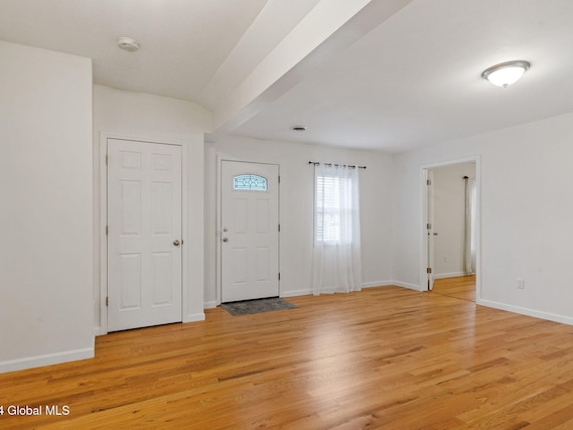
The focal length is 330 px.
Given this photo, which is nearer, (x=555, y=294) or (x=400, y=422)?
(x=400, y=422)

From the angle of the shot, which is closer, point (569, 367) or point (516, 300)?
point (569, 367)

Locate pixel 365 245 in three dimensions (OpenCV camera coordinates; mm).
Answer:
(1410, 541, 5942)

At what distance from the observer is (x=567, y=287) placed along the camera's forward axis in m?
3.82

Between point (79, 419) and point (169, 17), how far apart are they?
262 cm

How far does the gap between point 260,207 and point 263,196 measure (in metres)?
0.18

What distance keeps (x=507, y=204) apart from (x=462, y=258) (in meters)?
3.05

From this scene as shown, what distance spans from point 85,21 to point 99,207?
1835 mm

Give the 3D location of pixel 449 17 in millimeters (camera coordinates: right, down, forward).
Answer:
(1000, -1210, 2027)

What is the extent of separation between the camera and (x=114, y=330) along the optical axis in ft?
11.8

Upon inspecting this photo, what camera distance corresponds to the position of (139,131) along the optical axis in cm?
368

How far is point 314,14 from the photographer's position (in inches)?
78.4

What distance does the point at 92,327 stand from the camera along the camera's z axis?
2.91 m

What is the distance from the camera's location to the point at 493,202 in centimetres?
454

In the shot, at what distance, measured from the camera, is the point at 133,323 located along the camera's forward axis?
367 centimetres

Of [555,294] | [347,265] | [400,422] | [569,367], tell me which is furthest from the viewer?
[347,265]

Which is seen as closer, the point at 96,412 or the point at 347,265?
the point at 96,412

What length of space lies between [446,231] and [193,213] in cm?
533

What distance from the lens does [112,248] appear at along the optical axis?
3.58 meters

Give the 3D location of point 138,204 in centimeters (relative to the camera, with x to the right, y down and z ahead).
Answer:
(-164, -11, 370)

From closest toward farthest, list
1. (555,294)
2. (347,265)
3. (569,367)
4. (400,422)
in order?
(400,422)
(569,367)
(555,294)
(347,265)

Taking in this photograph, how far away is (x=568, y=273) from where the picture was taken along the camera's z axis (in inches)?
150

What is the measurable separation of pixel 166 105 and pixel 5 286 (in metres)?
2.33
